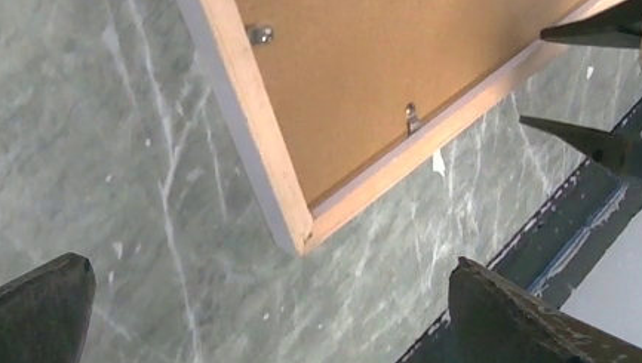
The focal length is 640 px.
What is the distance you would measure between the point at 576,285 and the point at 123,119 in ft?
1.514

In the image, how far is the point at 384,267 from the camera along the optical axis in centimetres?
40.7

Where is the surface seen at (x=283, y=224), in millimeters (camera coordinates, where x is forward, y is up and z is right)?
(319, -21, -19)

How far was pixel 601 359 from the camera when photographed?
3.46 inches

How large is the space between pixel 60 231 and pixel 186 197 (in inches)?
2.33

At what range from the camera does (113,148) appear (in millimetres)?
266

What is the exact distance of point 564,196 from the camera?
531 mm

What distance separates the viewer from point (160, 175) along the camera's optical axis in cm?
28.4

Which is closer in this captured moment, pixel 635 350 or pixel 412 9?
pixel 635 350

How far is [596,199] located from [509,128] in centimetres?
16.3

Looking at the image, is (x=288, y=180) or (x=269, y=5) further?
(x=288, y=180)

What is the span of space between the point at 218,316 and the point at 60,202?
4.28 inches

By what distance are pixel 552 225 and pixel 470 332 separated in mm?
431

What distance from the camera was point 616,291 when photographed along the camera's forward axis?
651 millimetres

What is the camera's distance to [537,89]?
464mm

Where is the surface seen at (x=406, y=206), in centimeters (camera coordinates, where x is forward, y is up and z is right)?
(40.4, -1.6, 5.3)

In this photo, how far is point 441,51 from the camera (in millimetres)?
371

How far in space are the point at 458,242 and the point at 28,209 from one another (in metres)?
0.295

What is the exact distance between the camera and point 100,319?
28.3cm

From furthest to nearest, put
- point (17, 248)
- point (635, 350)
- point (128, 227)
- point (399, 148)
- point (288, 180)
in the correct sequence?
point (399, 148) → point (288, 180) → point (128, 227) → point (17, 248) → point (635, 350)

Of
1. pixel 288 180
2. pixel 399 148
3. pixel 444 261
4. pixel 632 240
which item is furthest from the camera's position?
pixel 632 240

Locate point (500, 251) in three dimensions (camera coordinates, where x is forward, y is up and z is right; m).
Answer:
(0.493, -0.053, 0.136)

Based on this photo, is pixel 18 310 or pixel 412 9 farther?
pixel 412 9
